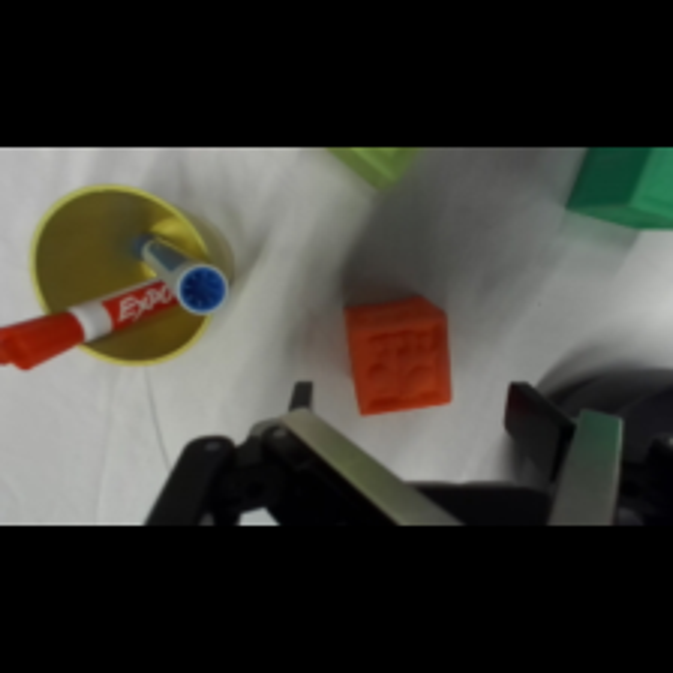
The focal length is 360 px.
[INFO] estimated 3D distance, the red cube at (x=398, y=356) to the red marker at (x=94, y=319): 15.3 centimeters.
[INFO] the lime cube at (x=377, y=163) vs the yellow cup at (x=127, y=274) closest: The lime cube.
[INFO] farther item, the red cube at (x=398, y=356) vs the red marker at (x=94, y=319): The red cube.
[INFO] further back: the spot at (x=43, y=334) or the spot at (x=425, y=413): The spot at (x=425, y=413).
[INFO] d(the yellow cup at (x=127, y=274), the spot at (x=127, y=437)): 12.8 centimeters.
[INFO] measured distance the spot at (x=97, y=479) to the lime cube at (x=377, y=163): 30.2 centimeters.
